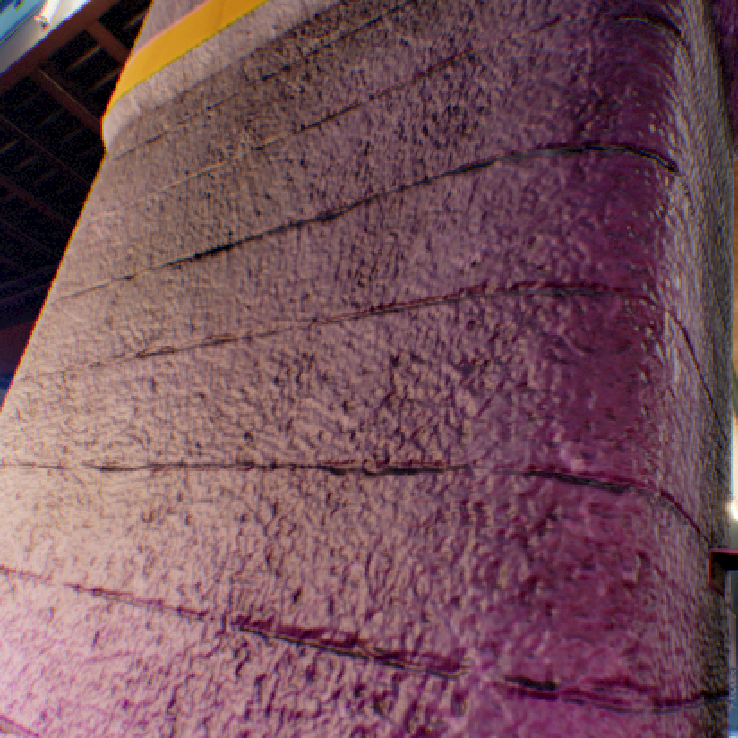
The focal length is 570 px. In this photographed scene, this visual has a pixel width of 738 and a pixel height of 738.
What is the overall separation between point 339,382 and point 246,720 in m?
0.80

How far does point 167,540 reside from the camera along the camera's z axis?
1642mm

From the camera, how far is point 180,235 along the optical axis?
239 cm

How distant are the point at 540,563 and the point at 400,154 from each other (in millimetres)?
1222

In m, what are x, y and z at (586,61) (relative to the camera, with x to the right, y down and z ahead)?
(0.55, -0.76, 1.47)

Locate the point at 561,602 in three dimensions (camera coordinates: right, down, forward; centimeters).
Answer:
(35, 42, 96)

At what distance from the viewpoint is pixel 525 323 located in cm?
122

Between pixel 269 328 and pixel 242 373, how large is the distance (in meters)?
0.15

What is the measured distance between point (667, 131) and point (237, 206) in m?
1.43

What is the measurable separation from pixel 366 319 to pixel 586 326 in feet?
1.88

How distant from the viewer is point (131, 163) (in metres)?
3.03

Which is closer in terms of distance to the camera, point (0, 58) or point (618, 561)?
point (618, 561)

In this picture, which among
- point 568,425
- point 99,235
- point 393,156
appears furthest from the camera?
point 99,235

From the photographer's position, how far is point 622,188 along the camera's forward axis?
4.23ft

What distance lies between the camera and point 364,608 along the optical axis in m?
1.14

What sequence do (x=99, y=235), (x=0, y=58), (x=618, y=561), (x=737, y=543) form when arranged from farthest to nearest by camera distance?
(x=737, y=543) > (x=0, y=58) > (x=99, y=235) > (x=618, y=561)

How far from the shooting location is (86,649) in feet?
5.45

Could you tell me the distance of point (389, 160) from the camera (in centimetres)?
174

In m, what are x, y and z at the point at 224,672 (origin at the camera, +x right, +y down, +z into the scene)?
(-0.33, 0.70, 1.30)

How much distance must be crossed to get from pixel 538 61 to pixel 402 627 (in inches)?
56.2

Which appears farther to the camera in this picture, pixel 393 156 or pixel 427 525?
pixel 393 156

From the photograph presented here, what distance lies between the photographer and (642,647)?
36.7 inches

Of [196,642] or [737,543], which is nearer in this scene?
[196,642]
